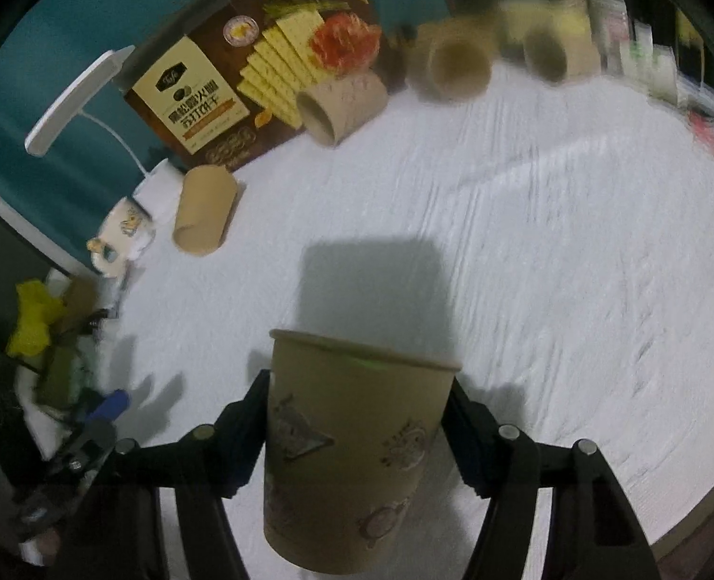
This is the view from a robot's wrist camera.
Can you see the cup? yep
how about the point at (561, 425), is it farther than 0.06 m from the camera yep
